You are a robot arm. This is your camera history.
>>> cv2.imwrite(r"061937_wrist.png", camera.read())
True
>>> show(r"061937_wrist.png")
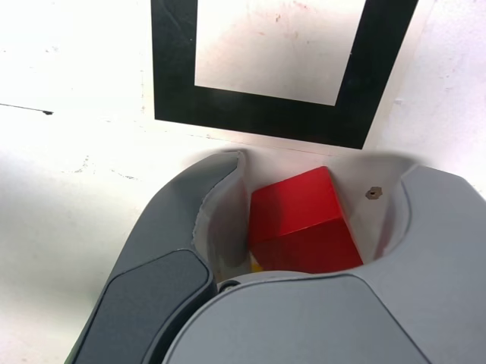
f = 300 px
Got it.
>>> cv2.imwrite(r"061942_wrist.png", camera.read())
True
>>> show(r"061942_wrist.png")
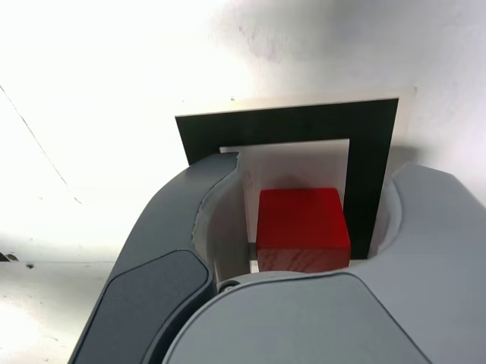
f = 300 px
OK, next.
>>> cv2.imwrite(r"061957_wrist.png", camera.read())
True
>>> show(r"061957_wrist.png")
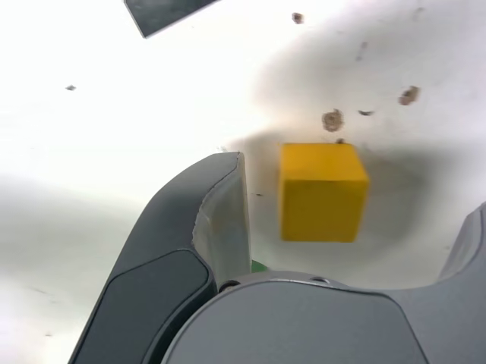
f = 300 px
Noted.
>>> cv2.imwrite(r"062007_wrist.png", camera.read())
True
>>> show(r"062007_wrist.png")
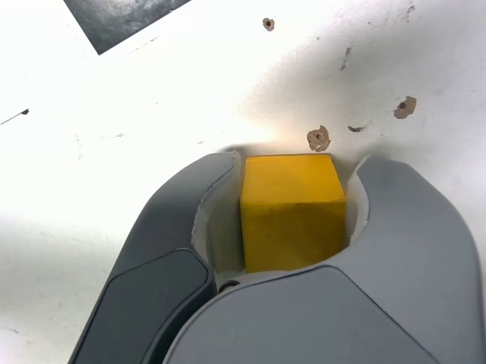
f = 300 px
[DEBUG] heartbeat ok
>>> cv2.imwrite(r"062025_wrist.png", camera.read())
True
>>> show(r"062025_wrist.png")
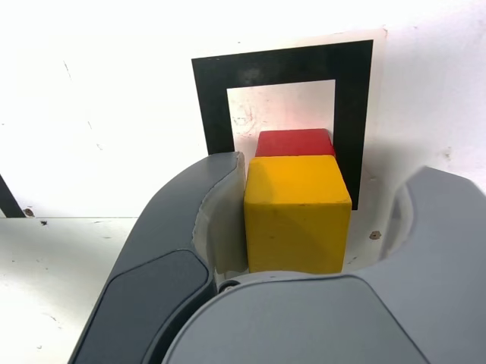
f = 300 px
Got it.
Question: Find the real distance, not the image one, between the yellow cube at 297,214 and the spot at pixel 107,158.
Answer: About 0.152 metres

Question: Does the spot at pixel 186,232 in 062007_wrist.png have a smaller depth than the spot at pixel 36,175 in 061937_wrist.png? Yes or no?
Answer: Yes

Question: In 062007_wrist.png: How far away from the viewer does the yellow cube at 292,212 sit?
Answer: About 0.114 metres

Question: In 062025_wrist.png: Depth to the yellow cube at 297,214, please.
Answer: About 0.114 metres

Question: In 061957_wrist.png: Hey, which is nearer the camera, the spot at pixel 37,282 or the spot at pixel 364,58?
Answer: The spot at pixel 364,58

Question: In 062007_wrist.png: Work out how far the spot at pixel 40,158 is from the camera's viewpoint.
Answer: About 0.160 metres

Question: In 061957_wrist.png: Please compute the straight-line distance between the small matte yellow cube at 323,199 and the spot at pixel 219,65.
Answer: About 0.085 metres

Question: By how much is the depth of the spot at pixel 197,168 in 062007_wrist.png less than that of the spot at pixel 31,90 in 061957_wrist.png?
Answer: 0.056 metres

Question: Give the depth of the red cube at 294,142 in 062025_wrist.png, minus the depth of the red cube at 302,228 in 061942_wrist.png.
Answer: 0.036 metres

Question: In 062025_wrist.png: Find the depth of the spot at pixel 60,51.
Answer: About 0.175 metres

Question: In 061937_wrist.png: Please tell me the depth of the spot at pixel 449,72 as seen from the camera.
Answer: About 0.117 metres

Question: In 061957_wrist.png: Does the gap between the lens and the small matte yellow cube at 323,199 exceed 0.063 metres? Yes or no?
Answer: Yes

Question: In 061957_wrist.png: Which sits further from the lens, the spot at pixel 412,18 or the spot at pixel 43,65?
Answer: The spot at pixel 43,65

